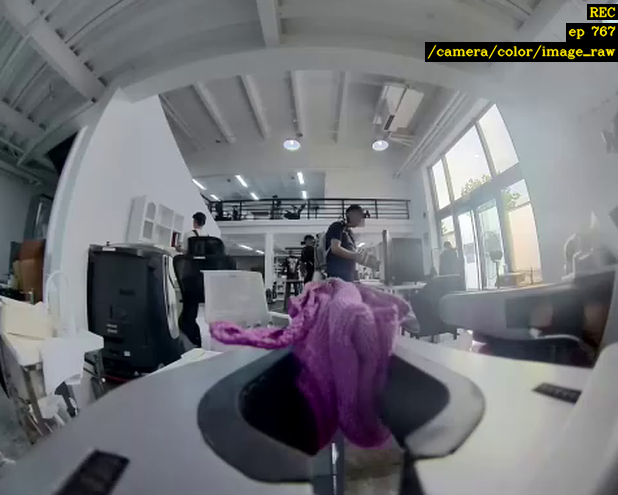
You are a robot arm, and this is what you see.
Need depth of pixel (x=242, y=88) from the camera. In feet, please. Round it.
15
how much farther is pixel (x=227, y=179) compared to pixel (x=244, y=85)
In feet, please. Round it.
9
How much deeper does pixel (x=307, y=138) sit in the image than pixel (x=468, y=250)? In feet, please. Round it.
8
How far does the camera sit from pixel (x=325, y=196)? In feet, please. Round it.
22
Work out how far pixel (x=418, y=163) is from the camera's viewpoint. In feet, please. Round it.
19
